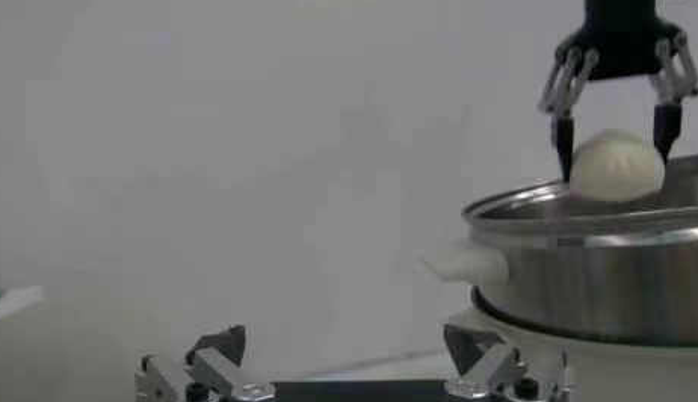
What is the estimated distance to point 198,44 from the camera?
0.667 meters

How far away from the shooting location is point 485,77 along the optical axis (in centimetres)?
68.1

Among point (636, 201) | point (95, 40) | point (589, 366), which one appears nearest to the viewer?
point (589, 366)

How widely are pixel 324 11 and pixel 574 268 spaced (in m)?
0.501

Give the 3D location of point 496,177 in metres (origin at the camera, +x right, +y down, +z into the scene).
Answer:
(0.200, -0.031, 0.690)

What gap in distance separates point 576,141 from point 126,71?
620 millimetres

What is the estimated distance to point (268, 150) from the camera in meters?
0.678

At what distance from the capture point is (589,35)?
16.07 inches

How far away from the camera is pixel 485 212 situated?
1.473 ft

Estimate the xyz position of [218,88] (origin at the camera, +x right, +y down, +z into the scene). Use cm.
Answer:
(-17.8, -15.3, 67.1)

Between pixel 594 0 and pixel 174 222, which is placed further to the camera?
pixel 174 222

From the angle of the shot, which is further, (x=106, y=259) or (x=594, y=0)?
(x=106, y=259)

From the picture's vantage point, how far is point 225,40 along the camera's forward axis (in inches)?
26.28

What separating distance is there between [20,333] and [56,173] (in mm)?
240

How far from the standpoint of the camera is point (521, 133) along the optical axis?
68.7cm

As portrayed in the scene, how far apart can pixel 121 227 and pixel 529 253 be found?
563 millimetres

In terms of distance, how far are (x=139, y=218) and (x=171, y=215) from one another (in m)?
0.046

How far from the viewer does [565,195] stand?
501mm

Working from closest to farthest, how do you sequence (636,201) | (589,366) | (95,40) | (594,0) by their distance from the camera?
(589,366) → (594,0) → (636,201) → (95,40)

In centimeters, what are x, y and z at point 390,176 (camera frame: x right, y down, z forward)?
(5.6, -3.4, 68.5)

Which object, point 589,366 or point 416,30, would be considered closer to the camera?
point 589,366

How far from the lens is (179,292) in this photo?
686 mm

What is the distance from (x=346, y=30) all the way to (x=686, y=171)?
0.422 meters
